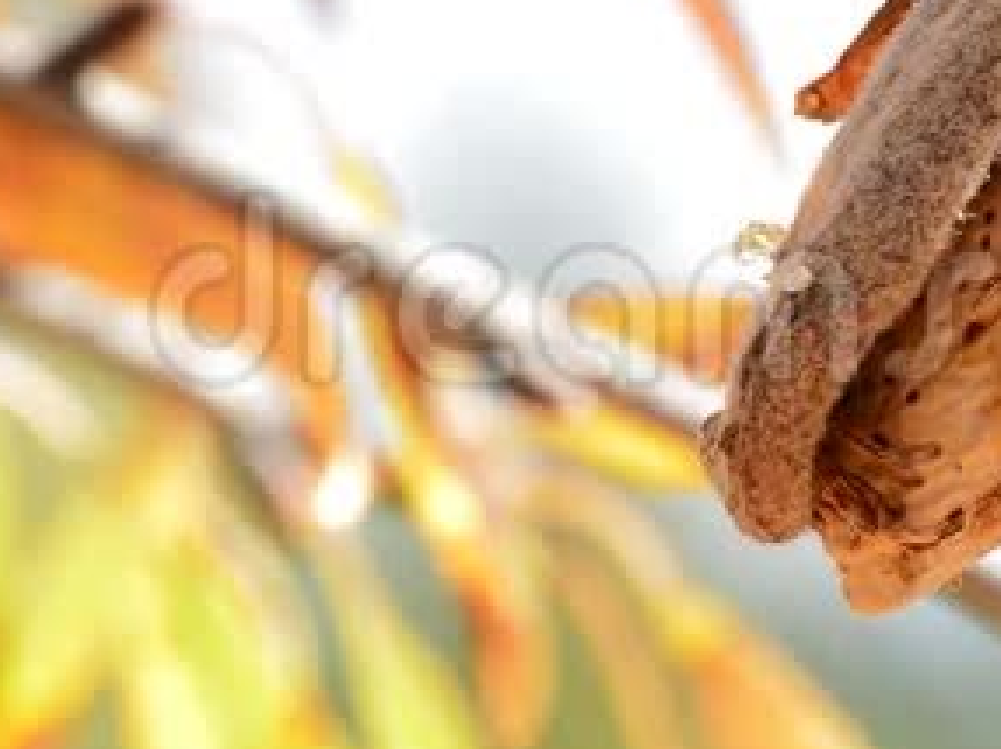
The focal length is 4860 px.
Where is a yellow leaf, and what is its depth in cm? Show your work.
Position in the image: (467, 544)
Edges: (369, 299), (537, 740)
Size in the image = sqrt((537 - 369)^2 + (740 - 299)^2) = 472 px
Real size ≈ 3.5 cm
Depth = focal length * real size / size in the image = 4860 * 3.5 / 472 = 36.0 cm
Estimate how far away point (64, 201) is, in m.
0.381
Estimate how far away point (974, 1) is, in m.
0.239
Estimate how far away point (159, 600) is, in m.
0.390
